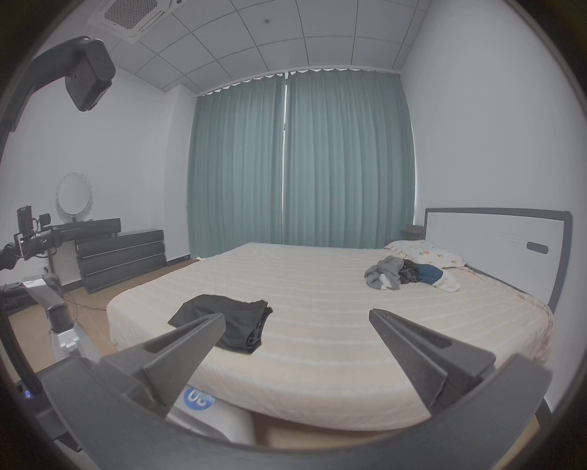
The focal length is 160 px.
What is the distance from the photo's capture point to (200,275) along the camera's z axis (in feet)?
2.629

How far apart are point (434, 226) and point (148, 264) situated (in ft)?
11.125

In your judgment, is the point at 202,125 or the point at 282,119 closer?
the point at 282,119

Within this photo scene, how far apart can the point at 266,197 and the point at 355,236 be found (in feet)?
4.050

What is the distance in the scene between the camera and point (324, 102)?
170.1 centimetres

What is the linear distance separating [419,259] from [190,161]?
10.395 ft

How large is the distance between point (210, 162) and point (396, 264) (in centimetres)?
259.6

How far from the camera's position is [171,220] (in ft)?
6.558

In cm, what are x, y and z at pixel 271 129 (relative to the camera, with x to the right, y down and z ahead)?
(-29.2, -141.5, 187.9)

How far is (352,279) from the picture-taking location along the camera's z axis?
0.807 metres

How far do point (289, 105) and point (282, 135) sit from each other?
1.590 ft

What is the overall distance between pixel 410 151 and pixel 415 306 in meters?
2.003

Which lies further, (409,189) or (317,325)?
(409,189)

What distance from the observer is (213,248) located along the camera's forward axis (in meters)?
2.295

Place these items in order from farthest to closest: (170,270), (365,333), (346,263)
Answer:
(170,270), (346,263), (365,333)

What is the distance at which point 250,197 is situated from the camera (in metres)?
2.062

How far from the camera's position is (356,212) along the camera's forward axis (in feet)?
6.041

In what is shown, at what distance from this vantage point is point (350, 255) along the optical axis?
4.266 feet

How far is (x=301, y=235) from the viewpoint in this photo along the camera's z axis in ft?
6.570

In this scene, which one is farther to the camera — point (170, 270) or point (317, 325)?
point (170, 270)

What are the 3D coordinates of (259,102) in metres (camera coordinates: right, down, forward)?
(-0.482, -1.925, 1.845)

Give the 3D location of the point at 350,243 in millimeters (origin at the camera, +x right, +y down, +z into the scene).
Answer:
(718, 98, 1905)

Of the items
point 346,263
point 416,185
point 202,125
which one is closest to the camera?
point 346,263
